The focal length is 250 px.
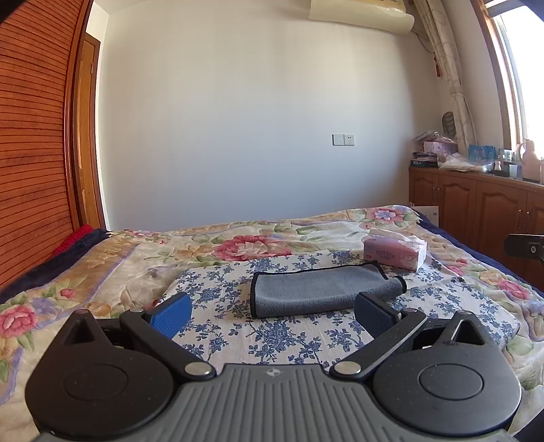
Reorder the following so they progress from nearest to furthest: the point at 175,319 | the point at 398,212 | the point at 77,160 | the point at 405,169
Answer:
the point at 175,319 < the point at 77,160 < the point at 398,212 < the point at 405,169

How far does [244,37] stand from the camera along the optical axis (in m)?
1.450

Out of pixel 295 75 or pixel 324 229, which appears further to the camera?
pixel 295 75

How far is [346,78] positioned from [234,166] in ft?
3.597

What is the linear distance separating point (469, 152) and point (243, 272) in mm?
1761

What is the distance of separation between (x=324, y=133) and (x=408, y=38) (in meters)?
1.306

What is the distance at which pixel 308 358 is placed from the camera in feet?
1.032

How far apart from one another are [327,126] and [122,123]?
1569 mm

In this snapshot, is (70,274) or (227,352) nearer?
(227,352)

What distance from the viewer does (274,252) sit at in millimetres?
812

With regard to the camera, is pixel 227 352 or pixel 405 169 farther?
pixel 405 169

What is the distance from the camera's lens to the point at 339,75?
1590mm

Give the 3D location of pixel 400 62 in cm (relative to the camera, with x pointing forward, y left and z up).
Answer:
(155.6, -105.1, 144.5)

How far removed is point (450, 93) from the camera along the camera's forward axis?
4.366ft

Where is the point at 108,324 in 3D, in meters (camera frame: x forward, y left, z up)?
(0.082, 0.067, -0.036)

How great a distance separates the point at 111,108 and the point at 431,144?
248.0cm

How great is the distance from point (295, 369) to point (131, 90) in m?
2.134

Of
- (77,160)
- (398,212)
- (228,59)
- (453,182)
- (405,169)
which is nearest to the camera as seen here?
(77,160)

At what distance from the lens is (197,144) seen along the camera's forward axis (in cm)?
166.8

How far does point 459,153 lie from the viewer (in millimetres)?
1389

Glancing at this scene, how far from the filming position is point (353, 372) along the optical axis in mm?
58

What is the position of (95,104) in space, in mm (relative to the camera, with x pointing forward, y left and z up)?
(1427, 1418, 1036)

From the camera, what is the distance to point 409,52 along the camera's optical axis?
152.1 cm
